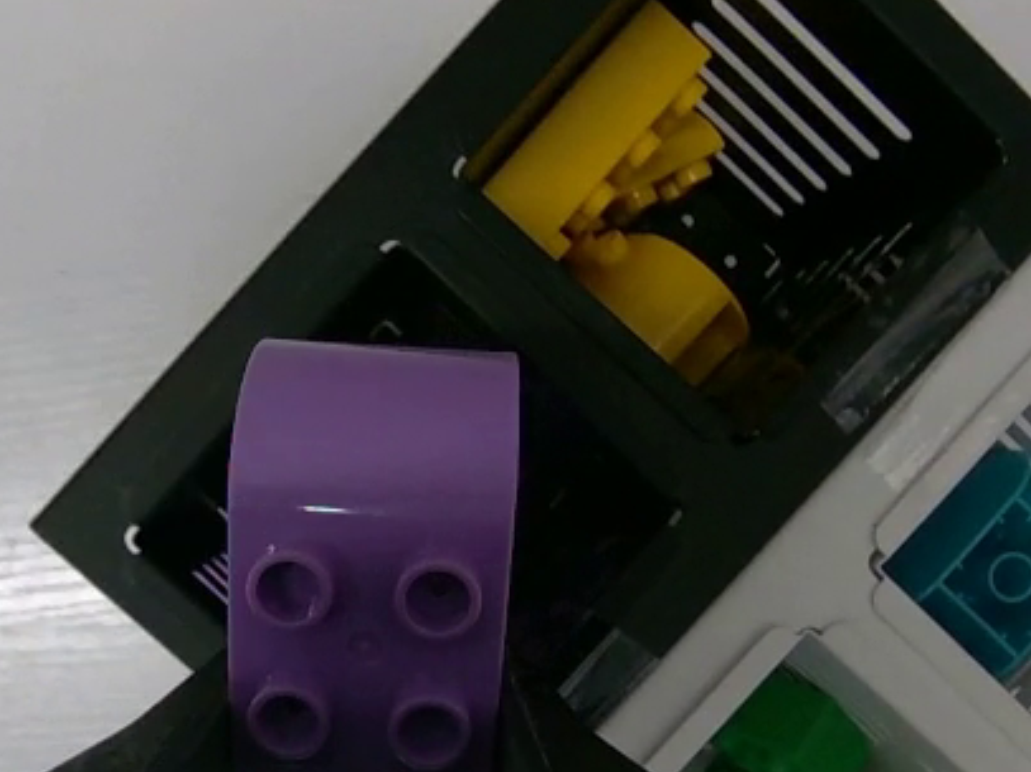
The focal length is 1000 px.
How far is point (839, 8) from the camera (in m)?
0.190
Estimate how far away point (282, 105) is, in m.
0.305
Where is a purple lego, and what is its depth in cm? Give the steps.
Pixel: (373, 454)
Edge pixels: (231, 574), (507, 592)
Size in the image = sqrt((507 - 231)^2 + (592 - 574)^2) = 277 px
Physical size: about 3.4 cm
Depth = focal length * physical size / size in the image = 1000 * 3.4 / 277 = 12.3 cm
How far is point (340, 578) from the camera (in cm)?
12.1
